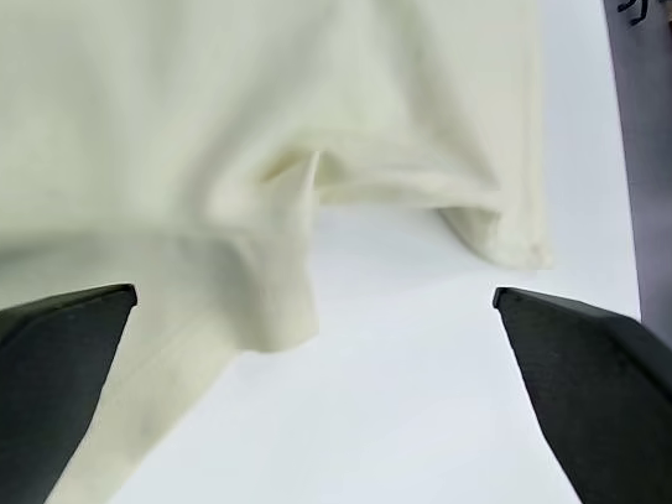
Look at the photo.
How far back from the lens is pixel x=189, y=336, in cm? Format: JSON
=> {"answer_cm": 12.4}
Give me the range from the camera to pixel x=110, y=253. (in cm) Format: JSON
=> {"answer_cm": 11.4}
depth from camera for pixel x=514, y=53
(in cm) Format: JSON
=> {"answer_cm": 28.4}
